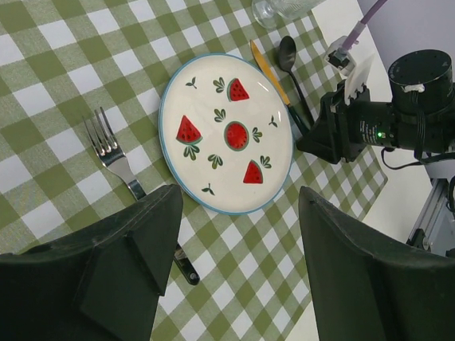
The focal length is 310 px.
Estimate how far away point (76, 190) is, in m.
0.29
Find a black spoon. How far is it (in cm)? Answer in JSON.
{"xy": [287, 53], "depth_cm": 49.2}
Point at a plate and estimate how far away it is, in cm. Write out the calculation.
Position in the image: (225, 129)
Edge pixels: (187, 63), (263, 205)
Size in pixels = sqrt((263 - 187)^2 + (205 - 63)^2) = 161 px
Physical size: about 20.2 cm
Depth = focal length * physical size / size in pixels = 310 * 20.2 / 161 = 38.9 cm
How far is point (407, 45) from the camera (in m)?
0.71
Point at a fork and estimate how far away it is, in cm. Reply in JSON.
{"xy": [111, 156], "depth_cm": 31.4}
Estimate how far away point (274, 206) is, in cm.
44.7
